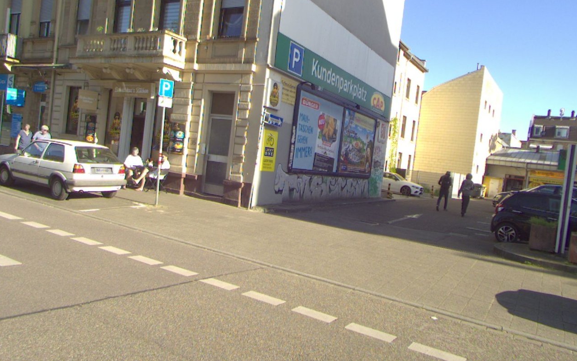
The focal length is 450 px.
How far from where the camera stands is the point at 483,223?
1709cm

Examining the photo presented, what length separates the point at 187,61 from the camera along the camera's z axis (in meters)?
14.4

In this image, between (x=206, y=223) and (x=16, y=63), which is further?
(x=16, y=63)

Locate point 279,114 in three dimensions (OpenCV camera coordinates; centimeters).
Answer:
(-29, -198, 1400)

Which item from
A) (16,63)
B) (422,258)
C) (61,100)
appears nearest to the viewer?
(422,258)

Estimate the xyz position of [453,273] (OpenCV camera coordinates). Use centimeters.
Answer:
(301, 163, 819)

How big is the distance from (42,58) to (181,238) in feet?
47.1

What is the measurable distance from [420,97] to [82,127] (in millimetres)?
36035

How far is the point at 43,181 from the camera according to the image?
11309 millimetres

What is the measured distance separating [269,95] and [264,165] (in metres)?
2.02

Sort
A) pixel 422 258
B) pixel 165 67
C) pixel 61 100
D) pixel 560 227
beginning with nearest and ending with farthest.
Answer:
pixel 422 258, pixel 560 227, pixel 165 67, pixel 61 100

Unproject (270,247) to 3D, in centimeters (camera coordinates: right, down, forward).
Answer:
(-36, 124, 871)

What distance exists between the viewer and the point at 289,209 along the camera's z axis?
45.4 ft

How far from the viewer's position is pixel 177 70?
1434cm

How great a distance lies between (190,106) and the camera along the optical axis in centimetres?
1444

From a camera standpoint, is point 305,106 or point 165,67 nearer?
point 165,67

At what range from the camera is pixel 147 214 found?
10.7m

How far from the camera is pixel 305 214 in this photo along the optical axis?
13909mm

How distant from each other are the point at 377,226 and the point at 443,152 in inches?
1354

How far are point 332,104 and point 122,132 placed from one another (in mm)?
7795

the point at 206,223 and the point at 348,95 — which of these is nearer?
the point at 206,223

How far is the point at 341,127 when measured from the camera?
17922 mm

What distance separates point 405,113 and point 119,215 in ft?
119
